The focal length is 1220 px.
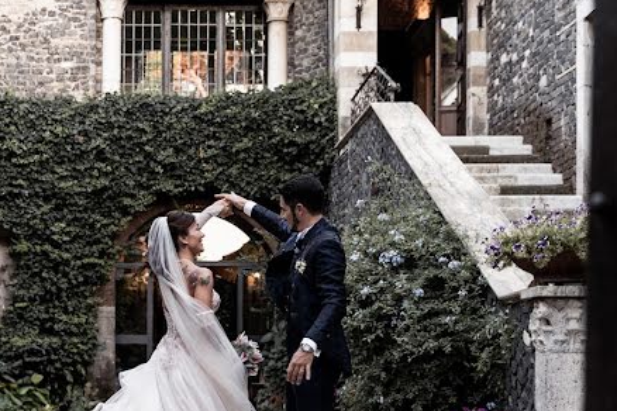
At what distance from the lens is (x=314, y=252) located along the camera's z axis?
6.34 m

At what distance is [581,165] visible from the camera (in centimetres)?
1292

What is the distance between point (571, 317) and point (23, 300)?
33.1ft

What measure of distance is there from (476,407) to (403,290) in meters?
0.99

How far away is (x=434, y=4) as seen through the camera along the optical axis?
729 inches

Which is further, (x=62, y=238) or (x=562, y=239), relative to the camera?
(x=62, y=238)

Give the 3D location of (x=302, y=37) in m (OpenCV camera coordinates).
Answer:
(-0.10, -2.44, 17.85)

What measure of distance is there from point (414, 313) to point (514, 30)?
25.9ft

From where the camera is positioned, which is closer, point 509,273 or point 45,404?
point 509,273

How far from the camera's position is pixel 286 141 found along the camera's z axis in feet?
53.4

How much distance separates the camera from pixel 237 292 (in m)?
16.7

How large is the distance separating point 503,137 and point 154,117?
4.67 m

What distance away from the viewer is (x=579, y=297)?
24.3ft

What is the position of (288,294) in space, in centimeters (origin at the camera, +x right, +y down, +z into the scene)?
(-12, 51, 688)

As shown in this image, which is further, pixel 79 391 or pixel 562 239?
pixel 79 391

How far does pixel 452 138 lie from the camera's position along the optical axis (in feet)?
47.3

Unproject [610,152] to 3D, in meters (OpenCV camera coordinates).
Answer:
(0.36, -0.06, 1.48)

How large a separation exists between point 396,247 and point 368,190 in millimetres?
4049

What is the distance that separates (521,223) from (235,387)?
2.39 m

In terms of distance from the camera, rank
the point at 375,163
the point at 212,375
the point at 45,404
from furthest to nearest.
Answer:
the point at 45,404 → the point at 375,163 → the point at 212,375

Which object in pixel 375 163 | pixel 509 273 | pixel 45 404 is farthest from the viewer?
pixel 45 404

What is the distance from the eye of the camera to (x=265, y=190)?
645 inches

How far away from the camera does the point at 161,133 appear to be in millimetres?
16365
